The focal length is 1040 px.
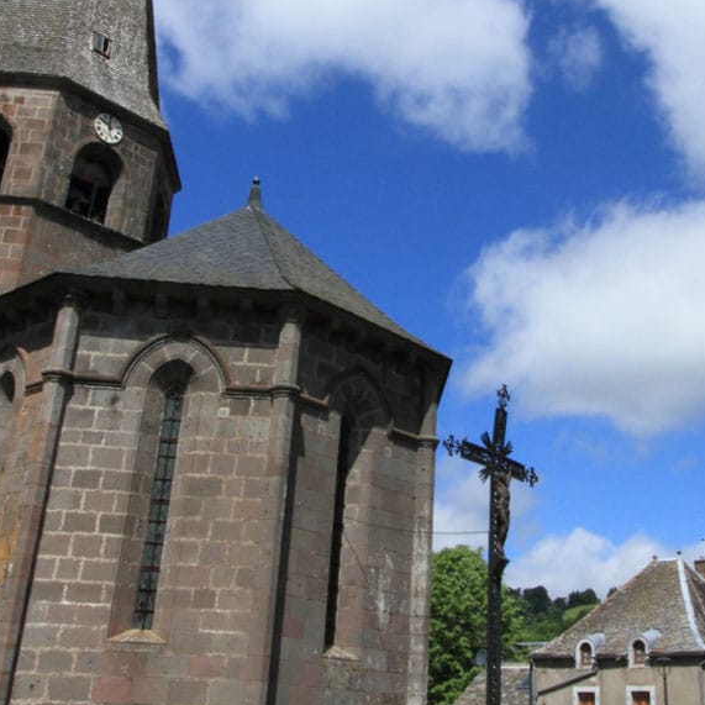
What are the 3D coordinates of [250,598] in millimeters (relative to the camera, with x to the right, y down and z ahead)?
(-1302, 3008, 13180)

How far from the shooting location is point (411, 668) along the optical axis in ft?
50.2

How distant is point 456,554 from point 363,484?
31.1 metres

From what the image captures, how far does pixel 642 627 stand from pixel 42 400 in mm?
24977

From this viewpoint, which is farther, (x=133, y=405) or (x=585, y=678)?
(x=585, y=678)

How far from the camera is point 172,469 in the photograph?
45.4ft

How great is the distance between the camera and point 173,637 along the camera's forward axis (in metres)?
13.0

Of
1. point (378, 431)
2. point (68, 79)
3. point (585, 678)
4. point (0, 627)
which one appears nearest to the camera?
point (0, 627)

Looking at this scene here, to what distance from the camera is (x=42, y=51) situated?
1938 centimetres

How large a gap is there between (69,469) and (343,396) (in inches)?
158

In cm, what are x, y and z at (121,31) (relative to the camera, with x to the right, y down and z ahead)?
(-484, -674, 2092)

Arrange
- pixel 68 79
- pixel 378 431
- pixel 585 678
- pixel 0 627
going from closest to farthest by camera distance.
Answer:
1. pixel 0 627
2. pixel 378 431
3. pixel 68 79
4. pixel 585 678

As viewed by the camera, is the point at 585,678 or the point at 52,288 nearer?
the point at 52,288

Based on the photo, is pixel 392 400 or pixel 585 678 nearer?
pixel 392 400

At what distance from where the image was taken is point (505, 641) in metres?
44.8

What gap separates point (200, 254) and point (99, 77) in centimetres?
650

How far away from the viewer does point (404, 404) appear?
1612 centimetres

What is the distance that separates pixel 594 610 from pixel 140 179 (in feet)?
79.3

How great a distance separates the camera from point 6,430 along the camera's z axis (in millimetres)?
14590

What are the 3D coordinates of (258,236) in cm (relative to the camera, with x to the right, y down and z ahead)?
(-148, -183, 1613)

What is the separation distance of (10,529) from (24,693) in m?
2.01

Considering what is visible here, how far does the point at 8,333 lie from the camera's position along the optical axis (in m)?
15.1

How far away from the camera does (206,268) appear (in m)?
14.8
